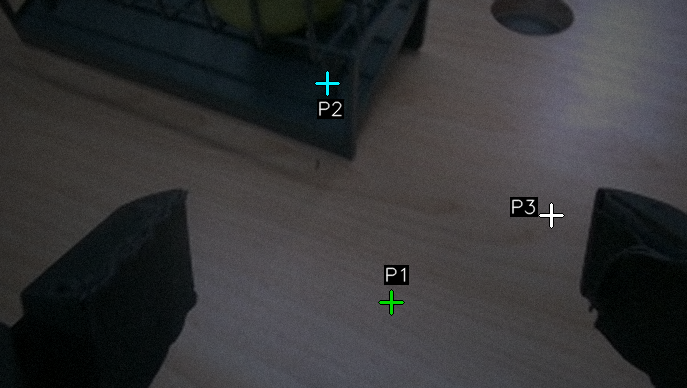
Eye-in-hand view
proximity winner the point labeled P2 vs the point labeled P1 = The point labeled P1
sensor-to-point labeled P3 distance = 21.4 cm
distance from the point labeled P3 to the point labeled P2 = 11.5 cm
